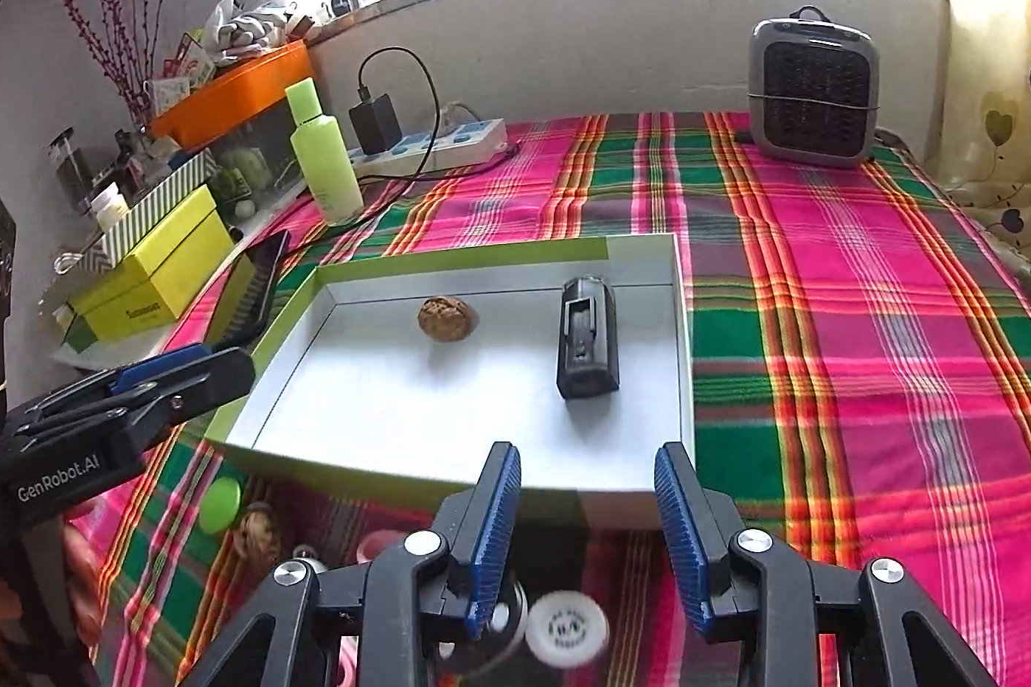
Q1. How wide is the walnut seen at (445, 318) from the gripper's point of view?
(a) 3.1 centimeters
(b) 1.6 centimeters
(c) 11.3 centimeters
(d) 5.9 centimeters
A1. (a) 3.1 centimeters

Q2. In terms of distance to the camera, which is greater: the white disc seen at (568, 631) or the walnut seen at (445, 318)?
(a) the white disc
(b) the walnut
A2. (b) the walnut

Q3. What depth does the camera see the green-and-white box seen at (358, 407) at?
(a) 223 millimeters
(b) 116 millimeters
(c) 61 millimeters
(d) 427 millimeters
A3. (a) 223 millimeters

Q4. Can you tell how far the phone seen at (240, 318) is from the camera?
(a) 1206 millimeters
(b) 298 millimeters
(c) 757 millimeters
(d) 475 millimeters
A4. (b) 298 millimeters

